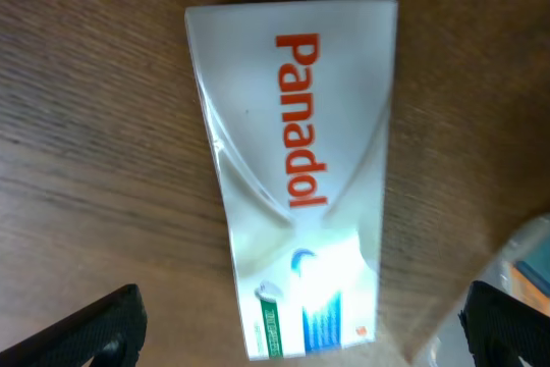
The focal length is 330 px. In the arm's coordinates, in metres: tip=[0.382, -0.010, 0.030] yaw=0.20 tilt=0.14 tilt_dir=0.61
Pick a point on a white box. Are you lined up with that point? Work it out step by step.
White box: pixel (297, 184)
Spot straight below the gripper: (298, 269)
Offset right in the image ≈ 0.000 m
Offset up in the image ≈ 0.032 m
Image right, in the arm's axes = (cos(yaw), sin(yaw)) = (cos(0.20), sin(0.20)) = (0.980, 0.199)
Image up, in the arm's axes = (-sin(yaw), cos(yaw)) = (-0.199, 0.980)
Move = offset right × image right + offset up × image up = 0.000 × (0.980, 0.199) + 0.032 × (-0.199, 0.980) = (-0.006, 0.031) m
New position = tip + move = (0.382, -0.010) + (-0.006, 0.031) = (0.376, 0.021) m
Length of the move = √((-0.006)² + 0.031²) = 0.032 m
Lined up (within 0.02 m)? 0.032 ≥ 0.02, so no
